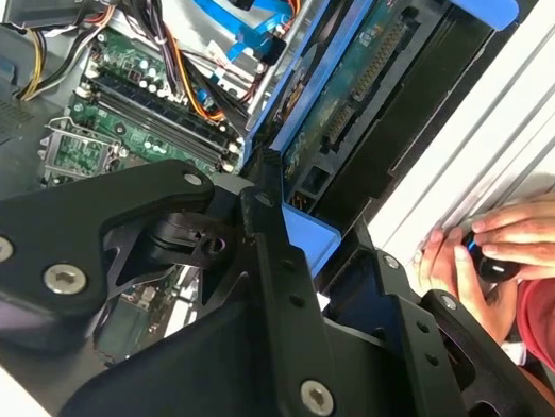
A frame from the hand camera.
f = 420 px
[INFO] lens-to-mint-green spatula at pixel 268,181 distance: Mint-green spatula not visible.
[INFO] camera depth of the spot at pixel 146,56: 15.1 inches.
